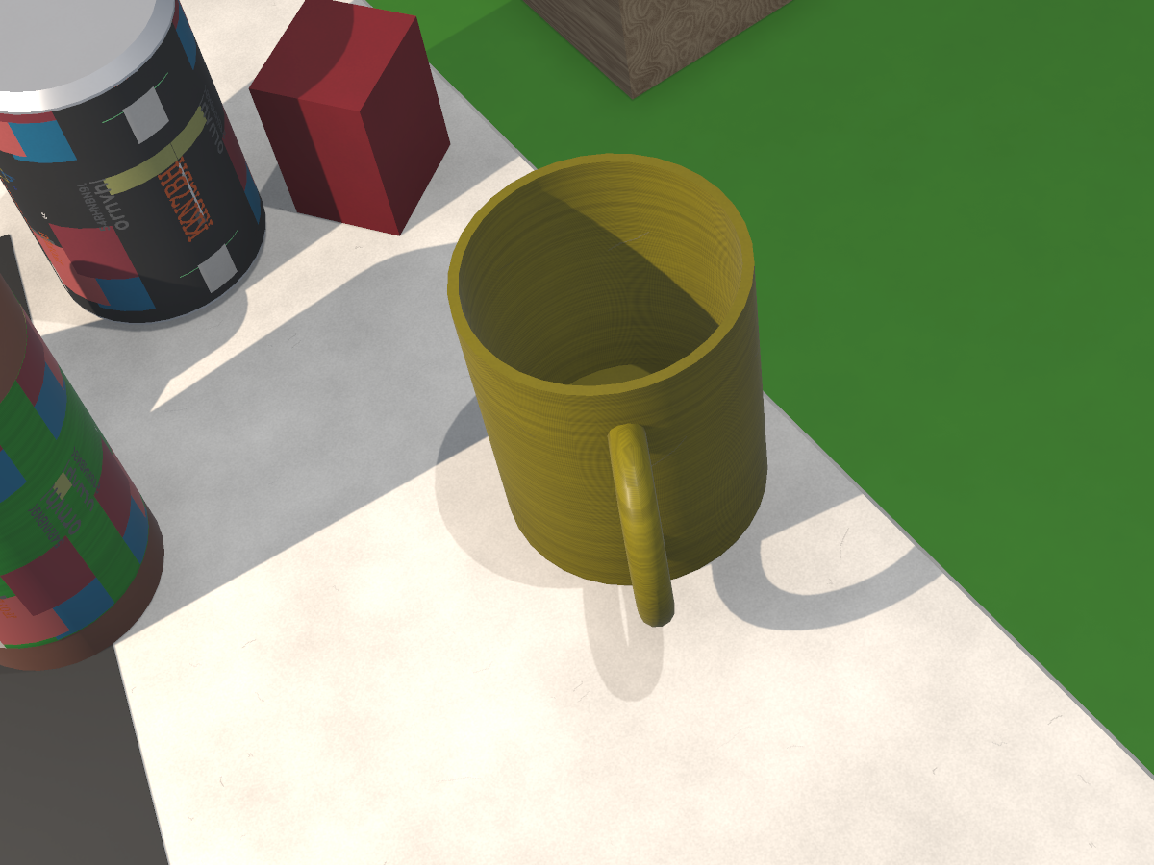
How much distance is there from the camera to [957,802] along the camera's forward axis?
469 millimetres

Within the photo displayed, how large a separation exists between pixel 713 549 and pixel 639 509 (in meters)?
0.083

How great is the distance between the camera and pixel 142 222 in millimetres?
552

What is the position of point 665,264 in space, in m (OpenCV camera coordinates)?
(0.026, -0.049, 0.511)

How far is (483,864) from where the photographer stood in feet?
1.560

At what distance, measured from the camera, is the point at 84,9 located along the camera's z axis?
52.3cm

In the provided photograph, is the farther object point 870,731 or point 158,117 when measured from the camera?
point 158,117

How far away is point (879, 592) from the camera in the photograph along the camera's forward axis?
50.6 cm

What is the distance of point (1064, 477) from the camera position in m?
1.418

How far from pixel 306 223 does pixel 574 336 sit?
0.127 metres

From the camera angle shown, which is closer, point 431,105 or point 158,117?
point 158,117

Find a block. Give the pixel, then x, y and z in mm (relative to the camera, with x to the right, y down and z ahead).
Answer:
[352, 113], at (-71, -101, 556)

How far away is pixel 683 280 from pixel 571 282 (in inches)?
1.30

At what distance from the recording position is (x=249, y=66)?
660 millimetres

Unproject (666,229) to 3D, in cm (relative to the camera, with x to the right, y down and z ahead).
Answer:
(2.5, -5.7, 49.6)

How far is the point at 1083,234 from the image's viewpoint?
1551 mm

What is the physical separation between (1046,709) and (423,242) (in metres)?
0.259

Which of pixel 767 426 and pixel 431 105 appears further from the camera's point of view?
pixel 431 105
